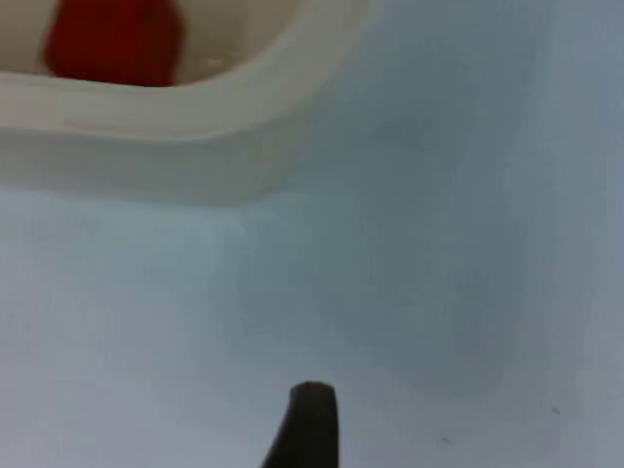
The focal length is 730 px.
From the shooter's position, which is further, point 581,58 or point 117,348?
point 581,58

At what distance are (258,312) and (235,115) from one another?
144 mm

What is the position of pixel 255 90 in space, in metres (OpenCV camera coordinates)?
(-0.020, -0.052, 0.268)

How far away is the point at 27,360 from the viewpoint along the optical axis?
0.374m

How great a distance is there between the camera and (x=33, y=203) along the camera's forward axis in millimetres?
397

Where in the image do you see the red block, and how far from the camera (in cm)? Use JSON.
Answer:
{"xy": [116, 27], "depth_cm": 37.3}

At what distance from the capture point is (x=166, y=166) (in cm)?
32.3

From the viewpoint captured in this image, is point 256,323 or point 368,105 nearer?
point 256,323

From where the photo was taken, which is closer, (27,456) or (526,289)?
(27,456)

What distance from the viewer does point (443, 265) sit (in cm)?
39.2

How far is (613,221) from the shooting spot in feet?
1.315

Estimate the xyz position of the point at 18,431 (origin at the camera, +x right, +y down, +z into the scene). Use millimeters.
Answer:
(-146, 98, 364)

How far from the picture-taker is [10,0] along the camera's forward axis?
431 mm

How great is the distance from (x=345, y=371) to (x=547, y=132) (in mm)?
174

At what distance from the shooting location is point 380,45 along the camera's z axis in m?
0.428

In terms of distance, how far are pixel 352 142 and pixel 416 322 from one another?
4.17 inches

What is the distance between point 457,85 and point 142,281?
0.207 meters

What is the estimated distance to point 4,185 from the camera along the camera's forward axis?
1.298 feet
